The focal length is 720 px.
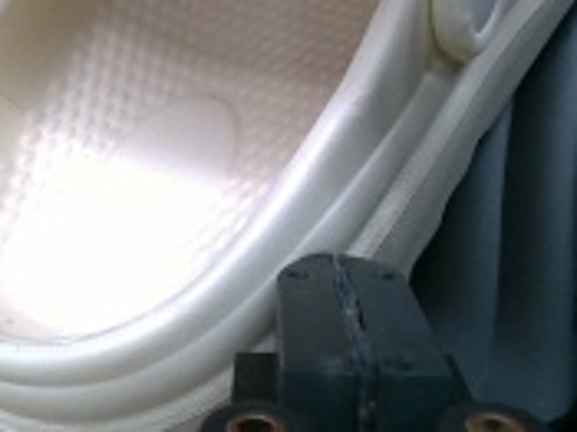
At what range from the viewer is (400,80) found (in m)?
0.13

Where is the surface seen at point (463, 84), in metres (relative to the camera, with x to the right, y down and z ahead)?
(0.035, -0.026, 0.146)

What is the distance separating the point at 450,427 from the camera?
7.2 centimetres

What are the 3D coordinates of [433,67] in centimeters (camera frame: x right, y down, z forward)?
(2.7, -2.8, 13.8)

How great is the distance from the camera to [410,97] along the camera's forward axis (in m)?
0.13

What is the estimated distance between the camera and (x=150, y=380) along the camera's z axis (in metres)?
0.10

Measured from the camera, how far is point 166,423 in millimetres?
108

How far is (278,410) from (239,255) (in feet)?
0.12

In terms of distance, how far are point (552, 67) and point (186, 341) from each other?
0.400ft

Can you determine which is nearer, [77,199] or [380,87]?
[380,87]

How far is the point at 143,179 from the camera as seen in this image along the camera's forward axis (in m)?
0.17

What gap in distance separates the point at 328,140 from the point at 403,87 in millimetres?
23

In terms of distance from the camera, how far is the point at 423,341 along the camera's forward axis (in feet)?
0.28

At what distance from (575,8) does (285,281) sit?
129mm

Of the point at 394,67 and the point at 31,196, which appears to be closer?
the point at 394,67

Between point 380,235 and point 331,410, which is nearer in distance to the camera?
point 331,410

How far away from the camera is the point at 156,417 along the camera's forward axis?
108mm

